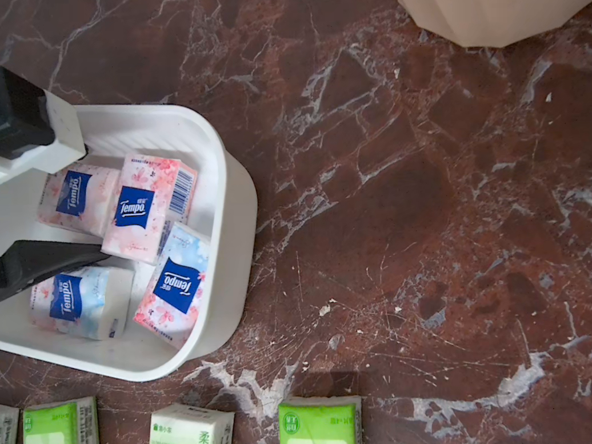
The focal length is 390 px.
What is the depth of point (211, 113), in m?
0.319
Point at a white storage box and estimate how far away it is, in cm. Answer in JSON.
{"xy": [164, 131], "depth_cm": 26.2}
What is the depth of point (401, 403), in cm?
25.6
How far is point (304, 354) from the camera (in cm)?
27.7
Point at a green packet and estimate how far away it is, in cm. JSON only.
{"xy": [321, 422], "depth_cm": 23.9}
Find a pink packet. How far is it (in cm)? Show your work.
Position in the image: (81, 191)
Endpoints: (71, 229), (86, 164)
Size in the image = √((86 - 71)² + (229 - 164)²) = 67 px
True size ≈ 5.1 cm
Distance from the camera = focal length · true size / size in the image = 390 · 5.1 / 67 = 29.7 cm
